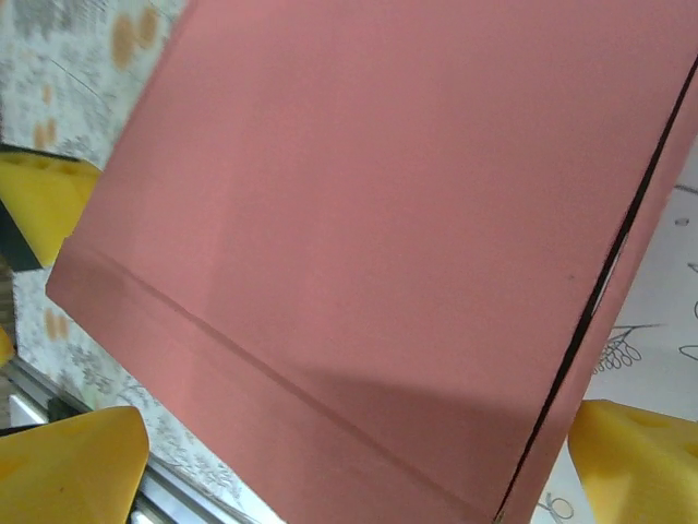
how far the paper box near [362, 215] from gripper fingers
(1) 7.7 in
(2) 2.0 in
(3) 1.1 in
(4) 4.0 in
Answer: (2) 2.0 in
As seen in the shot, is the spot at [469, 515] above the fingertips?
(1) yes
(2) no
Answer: (2) no
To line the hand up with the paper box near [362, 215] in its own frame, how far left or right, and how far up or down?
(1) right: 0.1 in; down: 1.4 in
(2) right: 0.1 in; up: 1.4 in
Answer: (2) right: 0.1 in; up: 1.4 in
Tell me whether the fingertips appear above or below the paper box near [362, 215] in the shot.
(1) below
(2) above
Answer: (1) below
